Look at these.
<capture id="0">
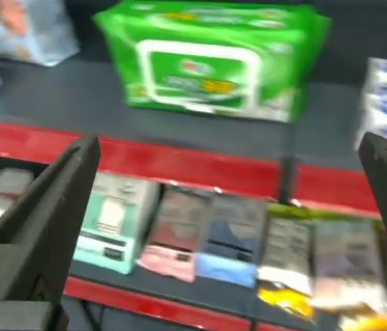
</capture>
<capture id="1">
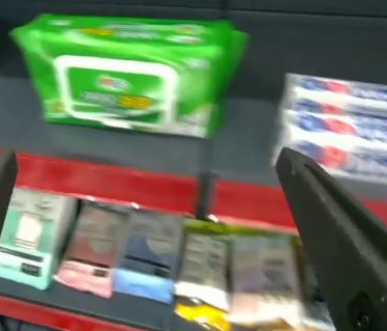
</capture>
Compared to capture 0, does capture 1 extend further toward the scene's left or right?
Right.
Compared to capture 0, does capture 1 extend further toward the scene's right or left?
Right.
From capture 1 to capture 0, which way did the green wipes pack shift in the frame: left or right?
Right.
